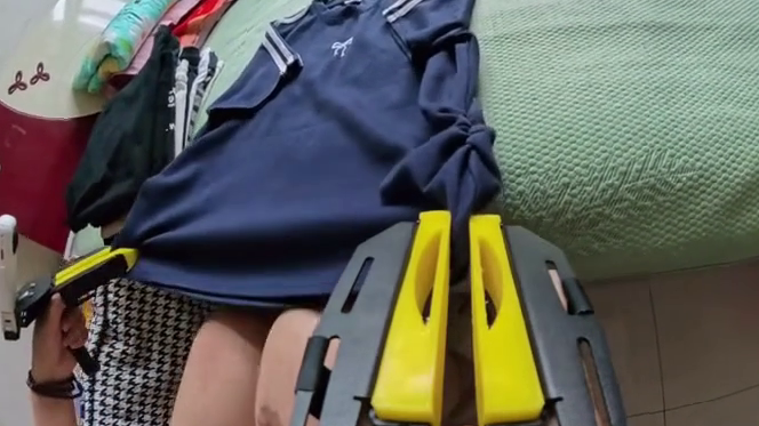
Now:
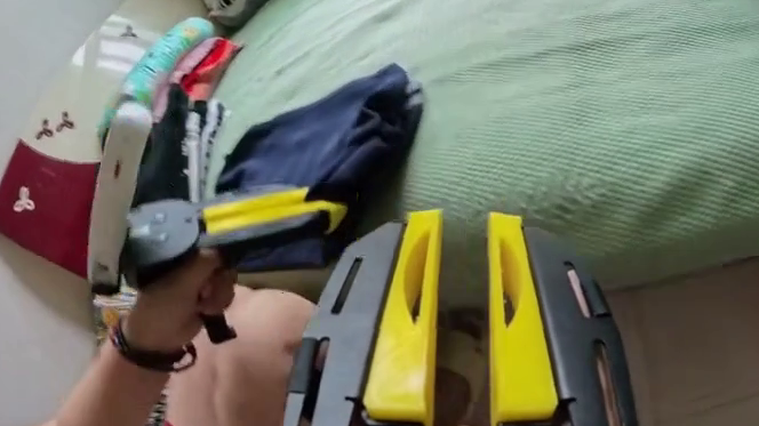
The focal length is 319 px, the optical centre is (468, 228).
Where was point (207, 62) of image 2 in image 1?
[197, 12]
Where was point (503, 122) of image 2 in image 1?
[585, 90]
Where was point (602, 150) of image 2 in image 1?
[690, 133]
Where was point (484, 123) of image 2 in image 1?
[563, 89]
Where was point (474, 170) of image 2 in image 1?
[559, 138]
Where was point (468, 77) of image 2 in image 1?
[535, 38]
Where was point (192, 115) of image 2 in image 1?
[182, 63]
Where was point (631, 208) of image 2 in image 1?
[716, 195]
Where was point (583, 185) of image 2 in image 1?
[675, 167]
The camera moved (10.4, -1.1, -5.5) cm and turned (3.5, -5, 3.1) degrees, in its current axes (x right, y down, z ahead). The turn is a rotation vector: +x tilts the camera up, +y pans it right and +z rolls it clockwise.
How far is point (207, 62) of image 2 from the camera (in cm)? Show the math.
In image 1: (197, 12)
Lens distortion: too large to triangulate
Depth by eye ≈ 93.9 cm
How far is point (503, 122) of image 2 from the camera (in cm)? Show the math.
In image 1: (585, 90)
Lens distortion: too large to triangulate
Depth by eye ≈ 36.3 cm
